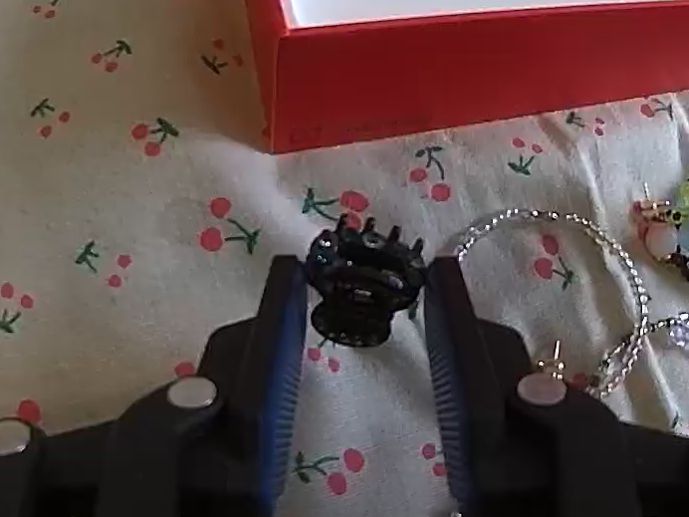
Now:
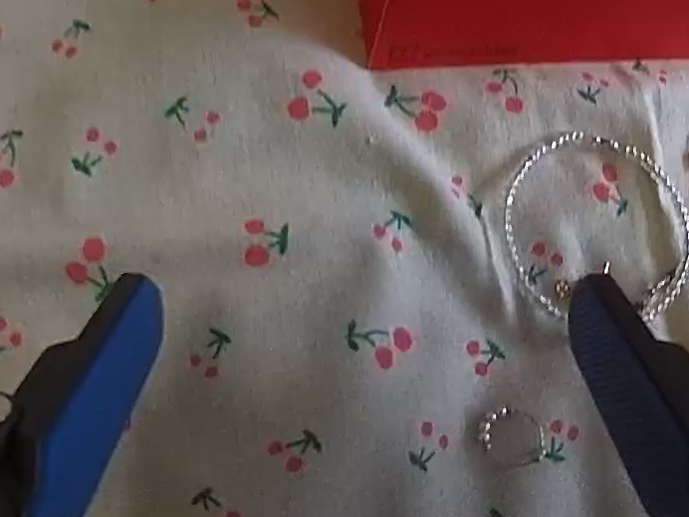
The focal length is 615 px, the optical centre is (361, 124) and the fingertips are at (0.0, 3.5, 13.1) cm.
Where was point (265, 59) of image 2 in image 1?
[168, 190]
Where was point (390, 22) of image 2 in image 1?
[283, 116]
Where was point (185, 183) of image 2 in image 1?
[107, 333]
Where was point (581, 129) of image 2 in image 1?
[516, 204]
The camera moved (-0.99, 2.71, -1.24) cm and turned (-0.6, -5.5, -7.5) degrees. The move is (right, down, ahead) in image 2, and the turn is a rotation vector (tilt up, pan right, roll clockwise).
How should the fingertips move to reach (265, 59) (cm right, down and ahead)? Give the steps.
Match in image 1: (168, 190)
Lens distortion: small
With the camera's turn undone = (168, 190) rotated by (0.6, 5.5, 7.5) degrees = (225, 161)
Disparity in y = 161 − 59 = 102 px
Pixels from centre = 161 − 124 = 37 px
Depth = (focal length × move down − pixels from centre × move ahead) / disparity = (615 × 2.71 − 37 × (-1.24)) / 102 = (1666.65 − (-45.88)) / 102 = 1712.53 / 102 = 16.8 cm
Right of the camera = (x − centre x) × depth / focal length = (265 − 361) × 16.8 / 615 = -2.6 cm
Down from the camera = (y − centre y) × depth / focal length = (59 − 124) × 16.8 / 615 = -1.8 cm
Offset = (right, down, depth) − fingertips = (-2.6, -1.8, 16.8) − (0.0, 3.5, 13.1) = (-2.6, -5.3, 3.7) cm
Would the fingertips close on that exact spot? no
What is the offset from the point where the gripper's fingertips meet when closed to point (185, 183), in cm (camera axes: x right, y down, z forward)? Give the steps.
Match in image 1: (107, 333)
Lens distortion: too large to triangulate
Depth ≈ 15.7 cm
Right of the camera = (x − centre x) × depth / focal length = (185 − 361) × 15.7 / 615 = -4.5 cm
Down from the camera = (y − centre y) × depth / focal length = (183 − 124) × 15.7 / 615 = 1.5 cm
Offset = (right, down, depth) − fingertips = (-4.5, 1.5, 15.7) − (0.0, 3.5, 13.1) = (-4.5, -2.0, 2.6) cm
Would the fingertips close on that exact spot? no
